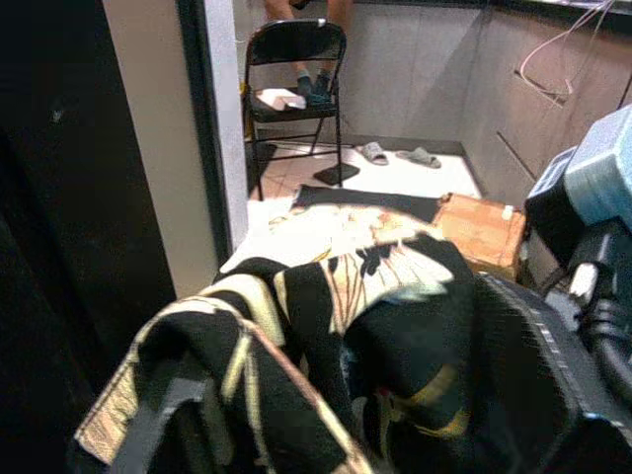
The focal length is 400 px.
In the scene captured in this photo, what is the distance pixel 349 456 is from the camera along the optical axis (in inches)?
2.81

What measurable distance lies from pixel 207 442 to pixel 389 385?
47mm

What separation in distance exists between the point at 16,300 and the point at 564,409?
0.654 feet

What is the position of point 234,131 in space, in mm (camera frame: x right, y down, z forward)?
(-230, -289, 1095)

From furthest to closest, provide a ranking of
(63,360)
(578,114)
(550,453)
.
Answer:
(578,114)
(63,360)
(550,453)

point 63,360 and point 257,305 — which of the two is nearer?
point 257,305

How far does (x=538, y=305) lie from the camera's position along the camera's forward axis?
0.282 feet

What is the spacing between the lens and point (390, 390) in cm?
10.2

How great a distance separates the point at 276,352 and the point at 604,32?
1278mm

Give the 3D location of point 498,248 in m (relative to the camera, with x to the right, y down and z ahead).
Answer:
(0.513, 0.027, 1.163)

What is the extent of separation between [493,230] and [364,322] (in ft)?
4.101

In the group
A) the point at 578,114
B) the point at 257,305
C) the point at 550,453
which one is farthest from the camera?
the point at 578,114

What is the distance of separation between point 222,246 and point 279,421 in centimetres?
108.1

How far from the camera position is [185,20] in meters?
0.842

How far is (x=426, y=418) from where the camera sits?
10.0 centimetres

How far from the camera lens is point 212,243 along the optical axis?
3.570 ft

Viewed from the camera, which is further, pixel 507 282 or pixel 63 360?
pixel 63 360

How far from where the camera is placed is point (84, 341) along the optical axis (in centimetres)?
22.6

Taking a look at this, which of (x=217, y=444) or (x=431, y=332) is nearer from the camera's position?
(x=217, y=444)

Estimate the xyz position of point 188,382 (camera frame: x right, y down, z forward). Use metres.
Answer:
(-0.023, 0.025, 0.070)

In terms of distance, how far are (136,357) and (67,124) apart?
7.17 inches

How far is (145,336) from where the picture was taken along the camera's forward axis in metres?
0.077

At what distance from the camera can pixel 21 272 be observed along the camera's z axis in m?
0.174
